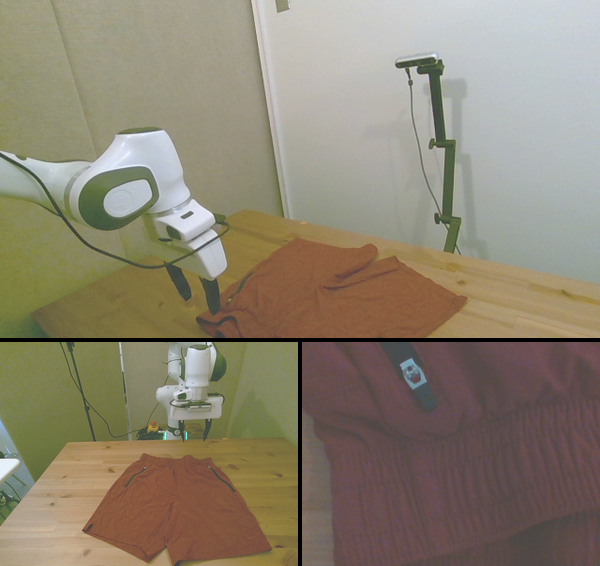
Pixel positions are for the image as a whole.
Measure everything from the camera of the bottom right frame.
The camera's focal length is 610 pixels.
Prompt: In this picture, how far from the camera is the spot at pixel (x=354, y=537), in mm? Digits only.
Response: 226

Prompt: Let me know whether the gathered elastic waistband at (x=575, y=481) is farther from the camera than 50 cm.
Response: No

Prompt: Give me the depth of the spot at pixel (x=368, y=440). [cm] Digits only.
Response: 23.3

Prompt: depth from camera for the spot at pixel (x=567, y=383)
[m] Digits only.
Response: 0.221

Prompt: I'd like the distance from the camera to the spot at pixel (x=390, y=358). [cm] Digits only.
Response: 23.0

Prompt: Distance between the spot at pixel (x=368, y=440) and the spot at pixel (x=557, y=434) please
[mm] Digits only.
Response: 71

